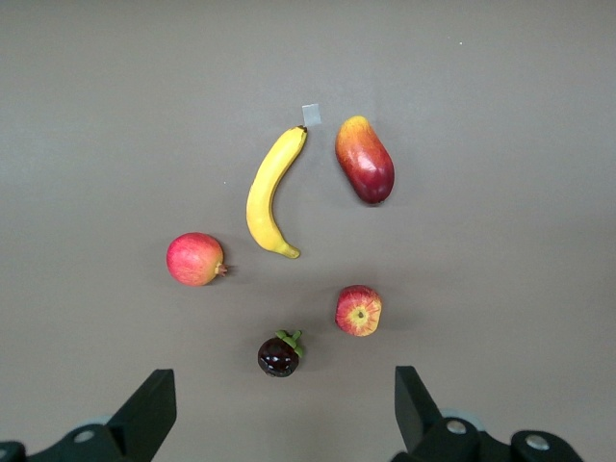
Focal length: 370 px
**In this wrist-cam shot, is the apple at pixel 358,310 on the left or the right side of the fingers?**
right

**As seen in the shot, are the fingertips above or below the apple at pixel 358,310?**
below

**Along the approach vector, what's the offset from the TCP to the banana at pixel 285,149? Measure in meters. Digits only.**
0.366

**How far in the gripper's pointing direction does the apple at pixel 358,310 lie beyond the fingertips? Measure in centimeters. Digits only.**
33.7

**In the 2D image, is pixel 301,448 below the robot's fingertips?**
yes

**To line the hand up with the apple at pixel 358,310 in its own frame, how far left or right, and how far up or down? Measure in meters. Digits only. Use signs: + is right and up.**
[0.074, -0.069]

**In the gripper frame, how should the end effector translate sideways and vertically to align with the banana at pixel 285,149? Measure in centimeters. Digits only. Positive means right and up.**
[-2.6, 14.9]

